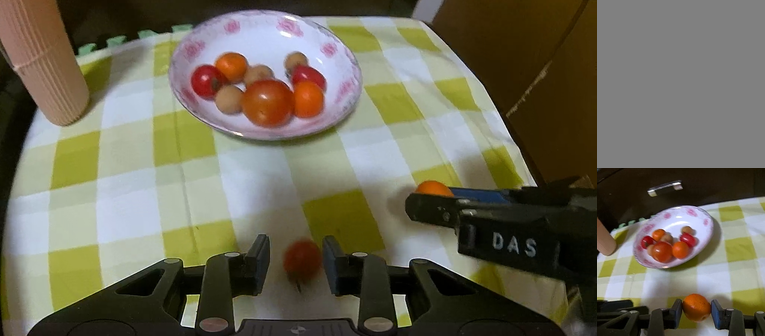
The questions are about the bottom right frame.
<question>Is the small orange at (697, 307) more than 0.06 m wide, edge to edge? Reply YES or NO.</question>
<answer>NO</answer>
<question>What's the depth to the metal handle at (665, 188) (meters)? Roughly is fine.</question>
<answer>around 0.30 m</answer>
